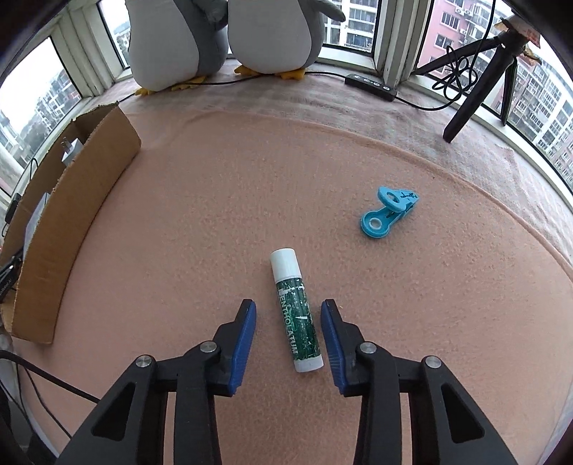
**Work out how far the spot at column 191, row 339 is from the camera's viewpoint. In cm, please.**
12.4 cm

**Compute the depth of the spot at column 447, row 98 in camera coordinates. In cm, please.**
17.2 cm

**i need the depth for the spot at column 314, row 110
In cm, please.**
20.2 cm

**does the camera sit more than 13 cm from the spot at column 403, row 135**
yep

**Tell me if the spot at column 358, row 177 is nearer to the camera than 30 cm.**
yep

